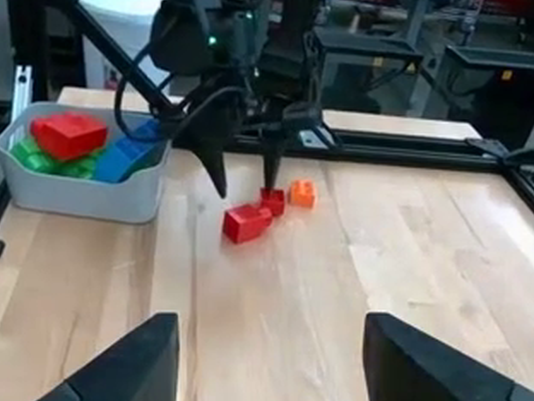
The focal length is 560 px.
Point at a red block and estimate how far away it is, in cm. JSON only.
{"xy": [69, 132], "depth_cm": 65.5}
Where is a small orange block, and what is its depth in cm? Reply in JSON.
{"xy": [302, 192], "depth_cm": 73.4}
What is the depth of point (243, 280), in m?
0.613
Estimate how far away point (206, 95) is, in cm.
55.9
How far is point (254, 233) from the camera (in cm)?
66.7
